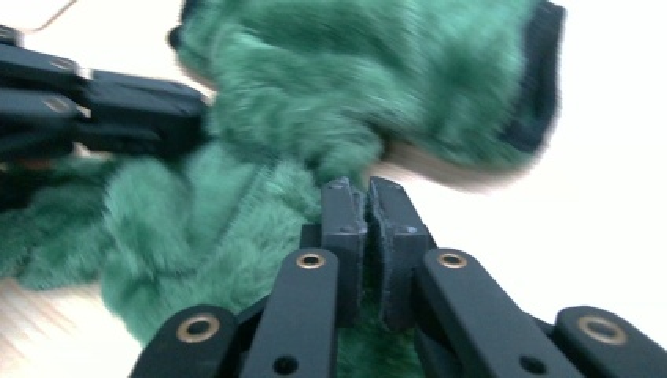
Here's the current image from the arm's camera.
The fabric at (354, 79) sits 11.8 centimetres from the camera.
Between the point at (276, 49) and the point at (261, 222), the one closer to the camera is the point at (261, 222).
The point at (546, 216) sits 11.2 centimetres from the camera.
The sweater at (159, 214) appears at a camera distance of 10.3 centimetres.
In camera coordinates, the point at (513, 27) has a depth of 10.5 centimetres.
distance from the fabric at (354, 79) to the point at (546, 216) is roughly 7.8 centimetres
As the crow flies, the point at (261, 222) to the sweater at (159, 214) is 3.3 centimetres.
